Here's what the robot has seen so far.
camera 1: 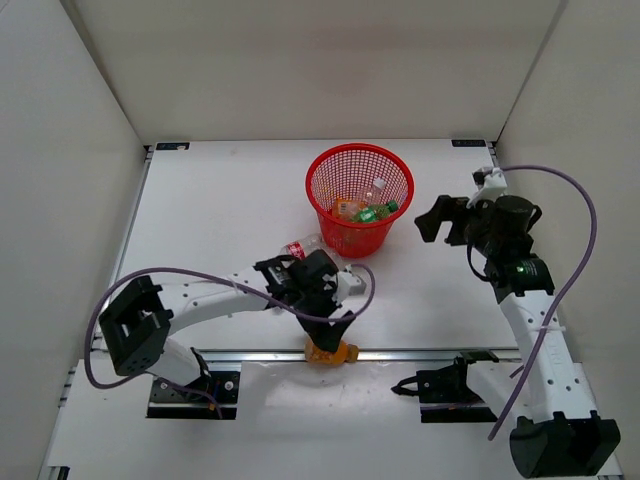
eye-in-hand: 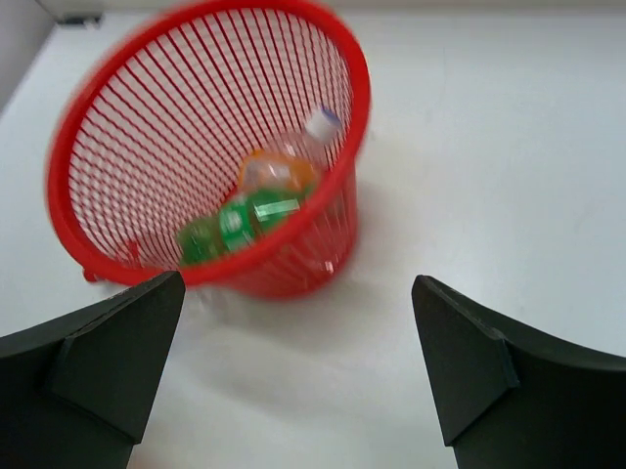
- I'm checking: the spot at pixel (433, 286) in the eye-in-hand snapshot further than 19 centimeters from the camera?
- no
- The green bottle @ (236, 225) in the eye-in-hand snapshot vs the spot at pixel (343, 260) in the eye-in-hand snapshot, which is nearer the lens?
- the green bottle @ (236, 225) in the eye-in-hand snapshot
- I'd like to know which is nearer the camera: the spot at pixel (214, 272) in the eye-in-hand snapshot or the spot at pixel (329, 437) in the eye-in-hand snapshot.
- the spot at pixel (214, 272) in the eye-in-hand snapshot
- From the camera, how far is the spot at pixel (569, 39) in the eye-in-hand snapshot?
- 46.3 centimeters
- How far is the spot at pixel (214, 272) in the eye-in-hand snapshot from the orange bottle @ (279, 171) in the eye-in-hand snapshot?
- 15.2 centimeters
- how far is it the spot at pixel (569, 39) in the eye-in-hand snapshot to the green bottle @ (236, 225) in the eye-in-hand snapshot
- 46.8 centimeters
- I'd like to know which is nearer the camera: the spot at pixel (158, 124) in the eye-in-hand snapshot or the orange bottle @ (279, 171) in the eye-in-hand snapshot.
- the orange bottle @ (279, 171) in the eye-in-hand snapshot
